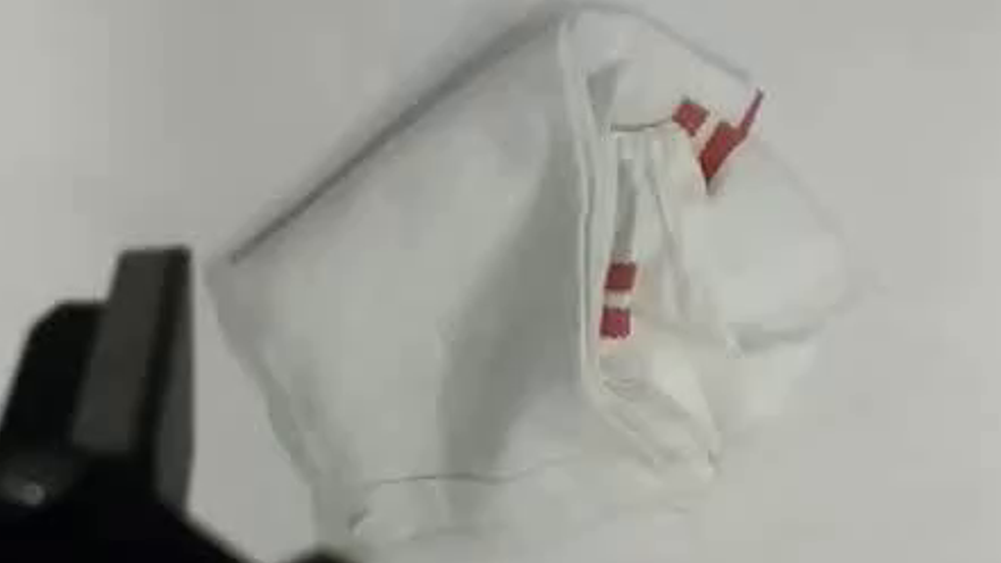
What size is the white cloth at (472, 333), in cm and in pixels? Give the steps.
True span: about 20.7 cm
Endpoints: (283, 437), (781, 165)
Span in pixels = sqrt((781 - 283)^2 + (437 - 165)^2) = 567 px
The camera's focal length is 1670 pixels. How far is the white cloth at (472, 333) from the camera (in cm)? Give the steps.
Distance from the camera = focal length * true span / span in pixels = 1670 * 20.7 / 567 = 61.0 cm
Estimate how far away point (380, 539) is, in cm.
63.4
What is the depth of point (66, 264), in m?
0.607
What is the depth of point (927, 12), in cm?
56.2
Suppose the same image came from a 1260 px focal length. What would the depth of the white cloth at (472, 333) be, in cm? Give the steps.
Distance from the camera = focal length * true span / span in pixels = 1260 * 20.7 / 567 = 46.0 cm
